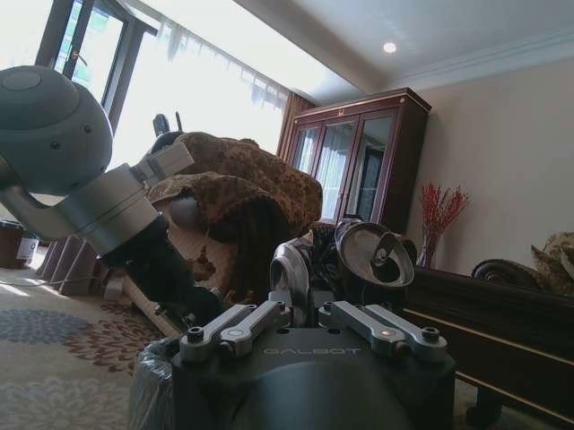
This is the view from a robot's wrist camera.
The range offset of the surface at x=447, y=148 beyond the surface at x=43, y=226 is 9.3ft.
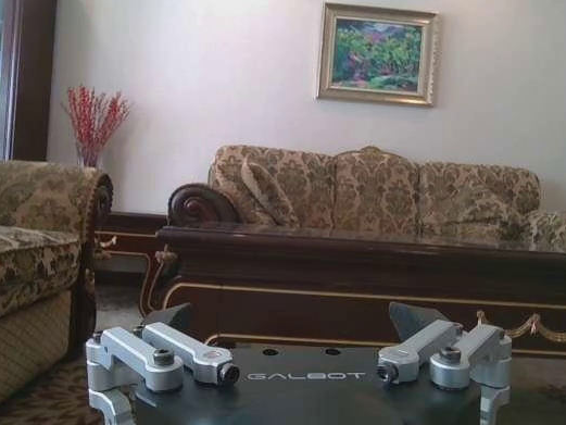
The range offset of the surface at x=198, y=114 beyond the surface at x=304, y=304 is 6.8ft.
